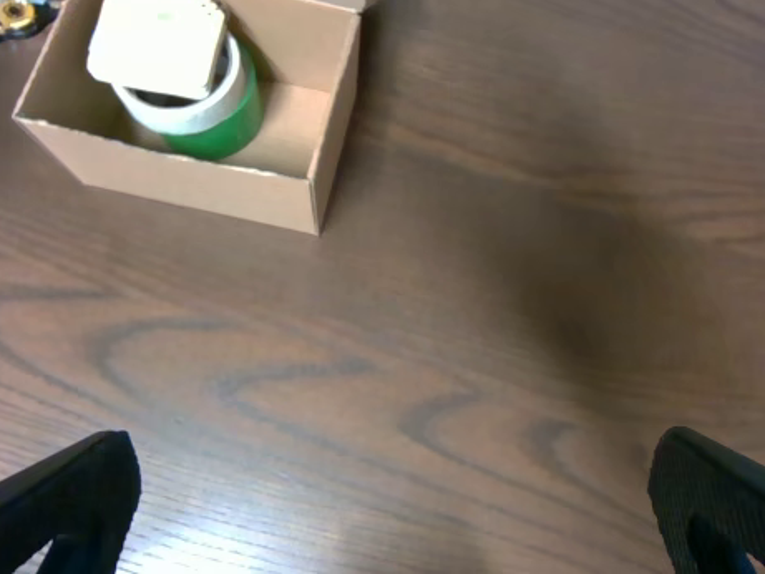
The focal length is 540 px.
**left/right + up/down from the gripper axis to the box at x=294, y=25
Report lengths in centimetres.**
7.3 centimetres to the left, 7.3 centimetres up

**Tell me the distance from the viewpoint to the box. Report lengths in centimetres.**
Roughly 39.0 centimetres

